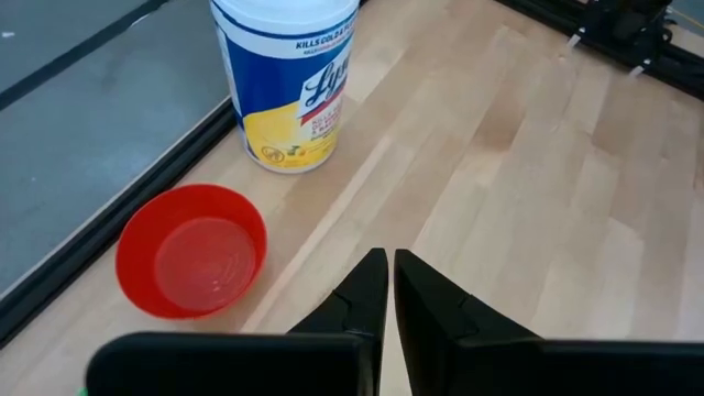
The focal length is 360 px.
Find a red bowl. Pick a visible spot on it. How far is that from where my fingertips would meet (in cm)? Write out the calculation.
Where the fingertips would meet: pixel (388, 264), depth: about 11.0 cm
Red bowl: pixel (191, 245), depth: about 33.9 cm
Ahead = object depth - fingertip depth = 33.9 - 11.0 = 22.9 cm
Right of the fingertips: about -16.6 cm
Down from the fingertips: about 2.3 cm
Total distance = sqrt(ahead^2 + right^2 + down^2) = sqrt(22.9^2 + (-16.6)^2 + 2.3^2) = 28.4 cm
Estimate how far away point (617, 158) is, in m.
0.471
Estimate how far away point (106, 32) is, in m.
1.614
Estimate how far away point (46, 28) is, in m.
1.576
